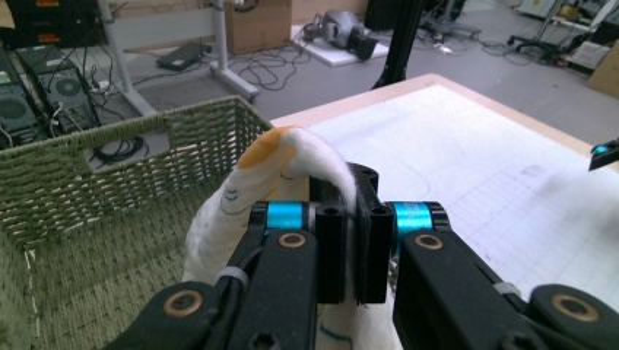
From where the picture was taken, the spot at column 78, row 216 is about 34 cm away.
The distance between the lens and the spot at column 227, row 29 is 230 cm.
Comparing how far the spot at column 375, row 96 and the spot at column 54, row 82 are from the camera, the nearer is the spot at column 375, row 96.
In this photo, of the spot at column 43, row 228 and the spot at column 495, row 185, the one closer to the camera is the spot at column 43, row 228.
By my estimate, the spot at column 502, row 50 is 307 cm from the camera.
